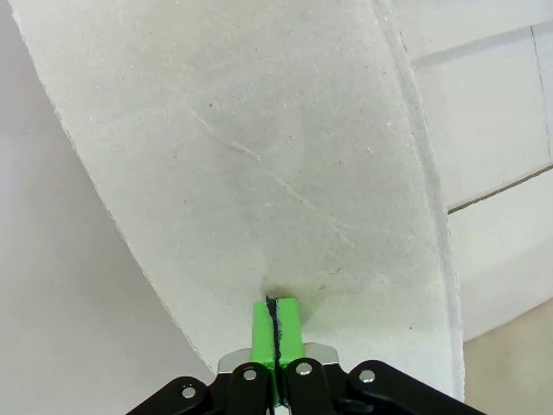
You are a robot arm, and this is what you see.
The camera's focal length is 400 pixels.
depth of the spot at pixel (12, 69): 0.18 m.
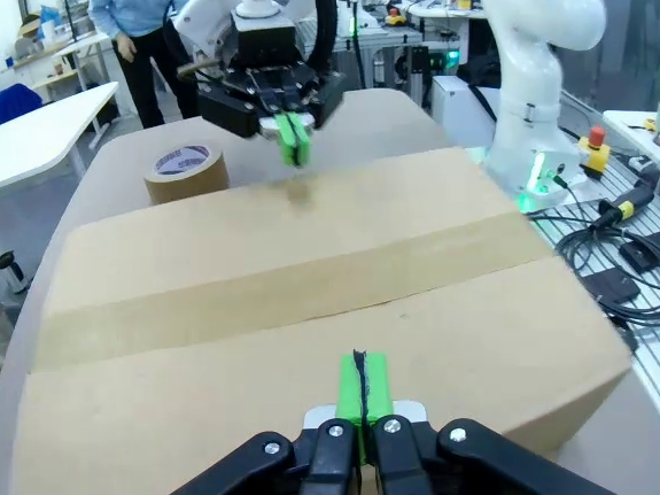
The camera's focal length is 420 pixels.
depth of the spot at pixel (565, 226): 0.65 m.
